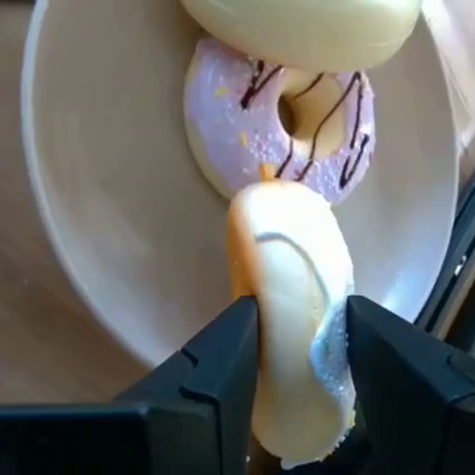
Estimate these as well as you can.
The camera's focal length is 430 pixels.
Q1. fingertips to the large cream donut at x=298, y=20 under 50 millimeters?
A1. Nope.

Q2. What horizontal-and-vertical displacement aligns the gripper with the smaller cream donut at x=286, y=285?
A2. 6 millimeters to the left and 9 millimeters up, roughly.

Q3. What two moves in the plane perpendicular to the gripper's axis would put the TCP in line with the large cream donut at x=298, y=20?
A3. To line the gripper up with the large cream donut at x=298, y=20 in its own frame, it should move 2 millimeters to the left and 71 millimeters up.

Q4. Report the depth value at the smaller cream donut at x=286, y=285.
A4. 102 millimeters, roughly.

